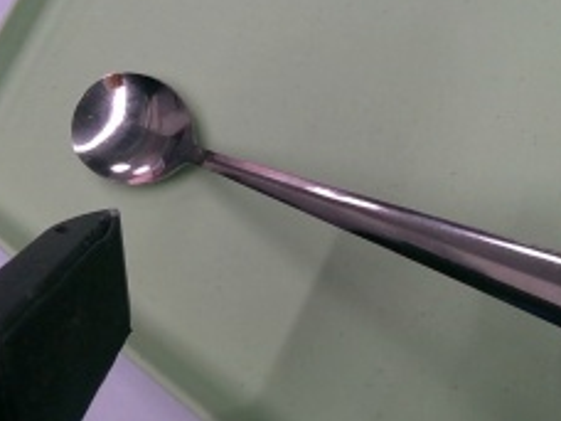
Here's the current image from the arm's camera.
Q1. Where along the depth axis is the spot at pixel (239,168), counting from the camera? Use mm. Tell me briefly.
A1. I'd estimate 142 millimetres.

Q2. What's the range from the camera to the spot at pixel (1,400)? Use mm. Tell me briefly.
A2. It's 64 millimetres away.

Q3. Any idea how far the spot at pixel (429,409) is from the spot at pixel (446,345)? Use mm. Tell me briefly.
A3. Estimated: 14 millimetres.

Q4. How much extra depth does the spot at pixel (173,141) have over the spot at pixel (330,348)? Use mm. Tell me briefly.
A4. About 34 millimetres.

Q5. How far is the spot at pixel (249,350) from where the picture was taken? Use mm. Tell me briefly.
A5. That's 139 millimetres.

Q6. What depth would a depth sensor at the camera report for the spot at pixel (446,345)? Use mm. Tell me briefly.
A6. About 117 millimetres from the camera.

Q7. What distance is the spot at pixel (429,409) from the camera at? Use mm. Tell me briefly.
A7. That's 116 millimetres.

